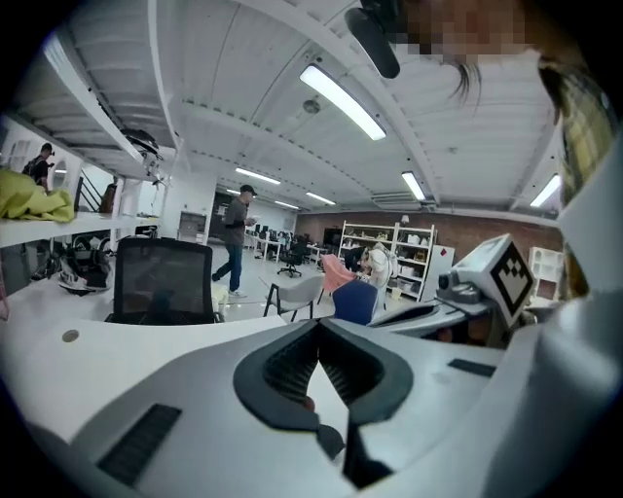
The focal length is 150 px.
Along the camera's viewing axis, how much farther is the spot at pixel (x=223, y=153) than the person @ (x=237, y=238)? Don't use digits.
One hundred one centimetres
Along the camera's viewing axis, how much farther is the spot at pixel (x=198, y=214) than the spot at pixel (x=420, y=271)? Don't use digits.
Eighty-six centimetres
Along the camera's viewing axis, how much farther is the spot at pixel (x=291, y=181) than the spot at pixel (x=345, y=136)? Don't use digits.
Two hundred forty-one centimetres
